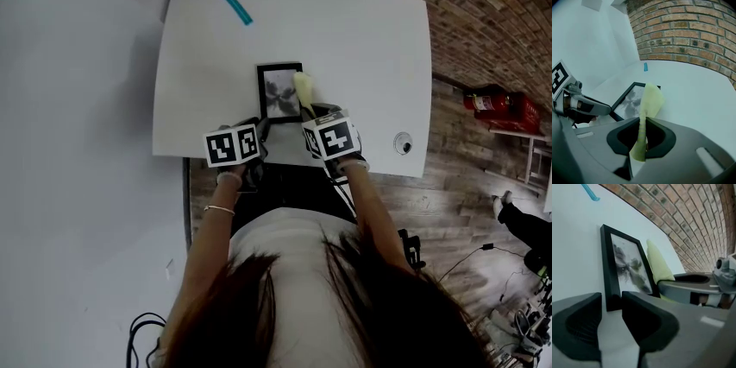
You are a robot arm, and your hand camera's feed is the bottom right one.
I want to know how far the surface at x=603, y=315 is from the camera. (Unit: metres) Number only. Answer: 0.104
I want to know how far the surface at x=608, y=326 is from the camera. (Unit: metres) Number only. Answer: 0.104
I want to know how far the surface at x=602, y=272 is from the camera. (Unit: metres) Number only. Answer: 0.124
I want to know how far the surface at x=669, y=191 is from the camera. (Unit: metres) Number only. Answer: 0.402
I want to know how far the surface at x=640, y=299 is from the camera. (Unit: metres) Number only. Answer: 0.083
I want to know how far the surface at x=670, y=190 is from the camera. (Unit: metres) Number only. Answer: 0.399
